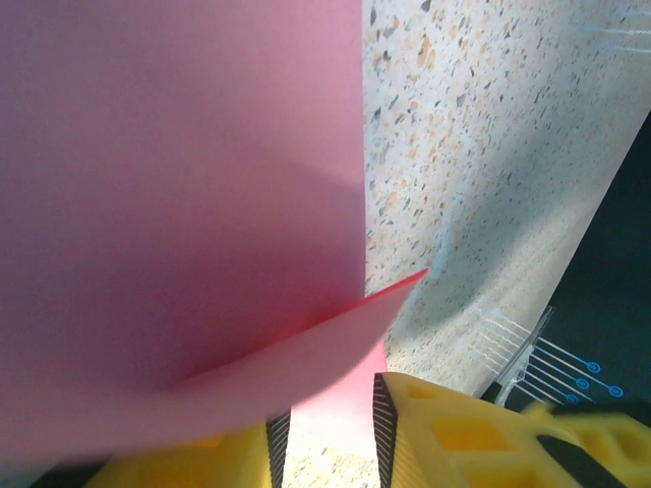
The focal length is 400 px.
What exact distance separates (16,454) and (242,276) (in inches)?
1.55

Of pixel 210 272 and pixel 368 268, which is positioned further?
pixel 368 268

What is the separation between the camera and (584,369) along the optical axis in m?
0.59

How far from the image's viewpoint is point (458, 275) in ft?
0.56

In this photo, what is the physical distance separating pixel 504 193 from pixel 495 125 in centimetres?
4.8

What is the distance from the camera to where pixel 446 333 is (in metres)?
0.20

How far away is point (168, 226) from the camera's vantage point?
0.176ft

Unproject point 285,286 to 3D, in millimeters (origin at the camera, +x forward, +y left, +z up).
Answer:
(77, 8, -8)

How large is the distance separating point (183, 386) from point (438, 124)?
83mm

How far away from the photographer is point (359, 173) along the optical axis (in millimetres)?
83

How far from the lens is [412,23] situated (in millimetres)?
75

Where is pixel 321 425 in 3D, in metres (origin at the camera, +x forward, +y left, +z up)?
(0.127, 0.001, -0.059)

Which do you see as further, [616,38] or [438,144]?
[616,38]

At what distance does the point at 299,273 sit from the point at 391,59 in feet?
0.15

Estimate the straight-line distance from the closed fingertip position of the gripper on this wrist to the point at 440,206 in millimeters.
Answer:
65

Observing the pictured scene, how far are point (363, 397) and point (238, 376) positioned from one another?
67mm

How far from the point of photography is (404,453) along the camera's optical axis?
0.06 meters

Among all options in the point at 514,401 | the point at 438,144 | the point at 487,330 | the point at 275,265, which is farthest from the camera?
the point at 514,401

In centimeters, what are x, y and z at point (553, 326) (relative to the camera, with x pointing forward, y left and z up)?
(61.2, -35.6, -13.0)

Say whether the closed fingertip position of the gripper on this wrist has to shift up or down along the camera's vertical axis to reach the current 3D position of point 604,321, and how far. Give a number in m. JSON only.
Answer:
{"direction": "down", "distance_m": 0.078}

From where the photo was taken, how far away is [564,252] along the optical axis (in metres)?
0.41

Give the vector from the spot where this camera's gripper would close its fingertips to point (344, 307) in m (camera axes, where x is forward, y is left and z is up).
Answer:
(0.005, -0.003, 0.018)

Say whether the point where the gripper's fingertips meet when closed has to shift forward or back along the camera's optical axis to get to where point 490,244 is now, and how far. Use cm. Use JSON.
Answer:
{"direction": "forward", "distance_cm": 9.4}

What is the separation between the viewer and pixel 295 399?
0.10 metres

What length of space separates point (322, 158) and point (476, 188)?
0.09 metres

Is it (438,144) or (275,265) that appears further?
(438,144)

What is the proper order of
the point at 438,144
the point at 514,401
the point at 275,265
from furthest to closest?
the point at 514,401
the point at 438,144
the point at 275,265
